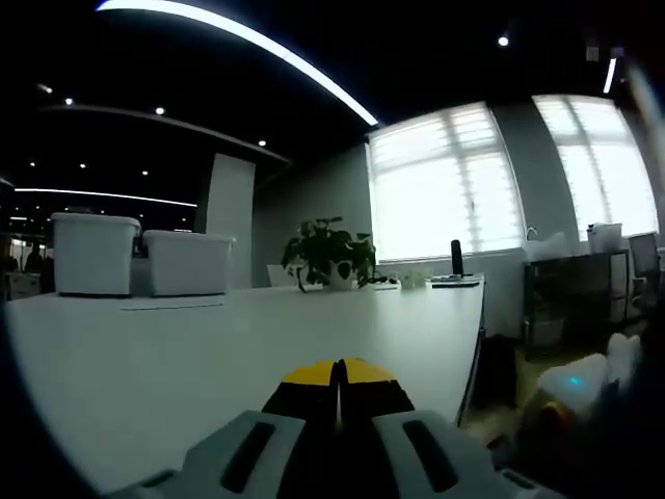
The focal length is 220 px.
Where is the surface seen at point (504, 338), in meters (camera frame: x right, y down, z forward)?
(1.528, 0.781, 1.498)

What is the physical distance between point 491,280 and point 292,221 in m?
2.736

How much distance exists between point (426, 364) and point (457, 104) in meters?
2.855

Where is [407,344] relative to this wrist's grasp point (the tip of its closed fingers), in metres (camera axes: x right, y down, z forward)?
(0.072, 0.041, 0.078)

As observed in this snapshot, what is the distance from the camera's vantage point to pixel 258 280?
3.563 m

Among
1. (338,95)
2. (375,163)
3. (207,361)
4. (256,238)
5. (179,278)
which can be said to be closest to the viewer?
(207,361)

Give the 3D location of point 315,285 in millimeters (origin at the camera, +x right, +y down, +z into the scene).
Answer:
(-114, 149, 1036)

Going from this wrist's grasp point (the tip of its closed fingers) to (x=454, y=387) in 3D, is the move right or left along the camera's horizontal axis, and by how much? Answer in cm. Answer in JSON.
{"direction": "right", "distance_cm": 7.4}

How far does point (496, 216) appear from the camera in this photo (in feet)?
5.583

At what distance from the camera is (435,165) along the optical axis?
6.832ft

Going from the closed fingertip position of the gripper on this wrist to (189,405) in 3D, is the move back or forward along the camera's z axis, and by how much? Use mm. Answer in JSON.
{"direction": "back", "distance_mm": 43}

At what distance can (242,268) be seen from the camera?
2836mm

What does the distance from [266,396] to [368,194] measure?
8.457ft

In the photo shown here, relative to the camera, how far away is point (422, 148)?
216.8 centimetres

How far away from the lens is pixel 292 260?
98.5 centimetres

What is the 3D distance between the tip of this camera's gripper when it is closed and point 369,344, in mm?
105

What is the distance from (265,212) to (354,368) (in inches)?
152.07

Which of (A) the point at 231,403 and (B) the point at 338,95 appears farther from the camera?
(B) the point at 338,95

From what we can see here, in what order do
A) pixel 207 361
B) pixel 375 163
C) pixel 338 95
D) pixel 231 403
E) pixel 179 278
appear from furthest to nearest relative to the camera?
pixel 375 163 → pixel 338 95 → pixel 179 278 → pixel 207 361 → pixel 231 403

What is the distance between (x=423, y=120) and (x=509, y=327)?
2444 mm

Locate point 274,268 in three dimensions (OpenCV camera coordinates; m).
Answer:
(-0.463, 0.106, 1.532)

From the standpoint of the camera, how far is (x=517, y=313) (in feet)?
4.753

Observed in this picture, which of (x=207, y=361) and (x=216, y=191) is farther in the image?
(x=216, y=191)

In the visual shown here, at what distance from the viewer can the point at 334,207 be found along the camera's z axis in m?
2.812

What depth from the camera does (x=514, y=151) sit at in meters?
1.504

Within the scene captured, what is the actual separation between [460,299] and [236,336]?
434 millimetres

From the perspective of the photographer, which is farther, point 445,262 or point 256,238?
point 256,238
